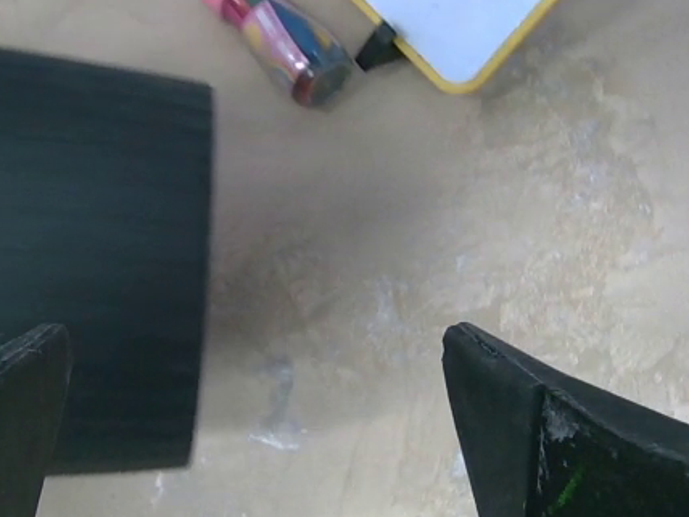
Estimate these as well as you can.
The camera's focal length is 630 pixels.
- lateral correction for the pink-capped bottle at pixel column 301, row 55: right
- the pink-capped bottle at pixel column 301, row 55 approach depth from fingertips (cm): 26.2
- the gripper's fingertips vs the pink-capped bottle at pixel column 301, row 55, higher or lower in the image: lower
